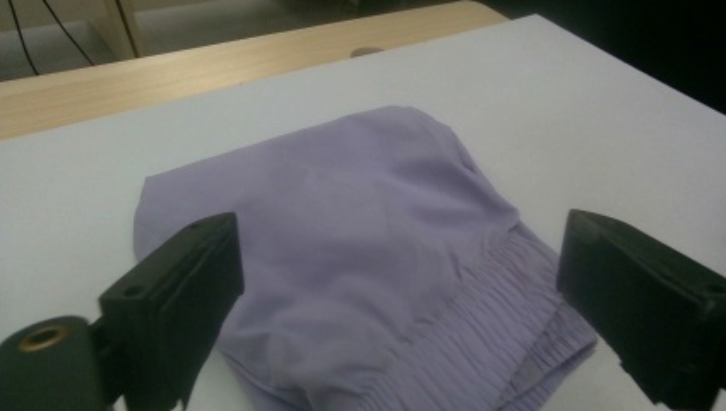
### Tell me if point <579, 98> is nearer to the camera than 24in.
Yes.

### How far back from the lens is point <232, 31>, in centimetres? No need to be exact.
Approximately 160cm.

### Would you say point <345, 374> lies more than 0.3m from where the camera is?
No.

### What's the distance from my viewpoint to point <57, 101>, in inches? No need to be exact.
Approximately 11in.

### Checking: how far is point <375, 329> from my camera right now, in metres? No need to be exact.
Approximately 0.15m.

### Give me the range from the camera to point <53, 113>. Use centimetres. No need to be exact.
Approximately 27cm.

